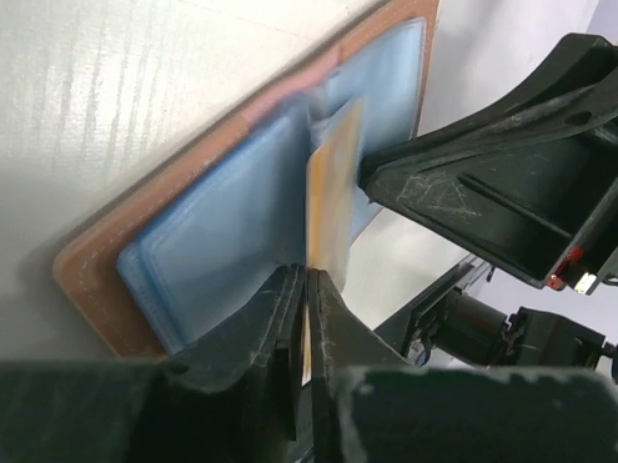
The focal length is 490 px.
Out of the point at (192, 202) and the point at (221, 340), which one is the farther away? point at (192, 202)
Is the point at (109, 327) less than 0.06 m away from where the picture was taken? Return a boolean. false
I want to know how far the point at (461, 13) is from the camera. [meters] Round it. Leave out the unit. 0.22
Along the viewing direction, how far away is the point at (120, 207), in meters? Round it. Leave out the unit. 0.11
